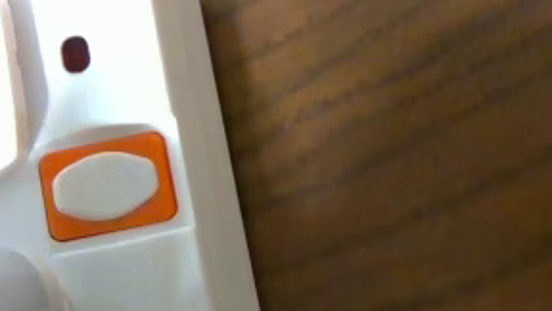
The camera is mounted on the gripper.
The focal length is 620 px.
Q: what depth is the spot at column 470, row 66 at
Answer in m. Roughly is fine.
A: About 0.11m from the camera.
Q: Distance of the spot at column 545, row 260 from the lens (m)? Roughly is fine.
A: About 0.10m from the camera.
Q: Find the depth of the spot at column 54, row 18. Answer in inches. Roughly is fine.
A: 5in, roughly.
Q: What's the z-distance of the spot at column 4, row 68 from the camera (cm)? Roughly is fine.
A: Somewhere near 11cm.
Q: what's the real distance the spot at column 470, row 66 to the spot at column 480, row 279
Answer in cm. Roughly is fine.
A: Somewhere around 4cm.
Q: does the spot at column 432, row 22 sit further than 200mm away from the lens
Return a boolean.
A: false
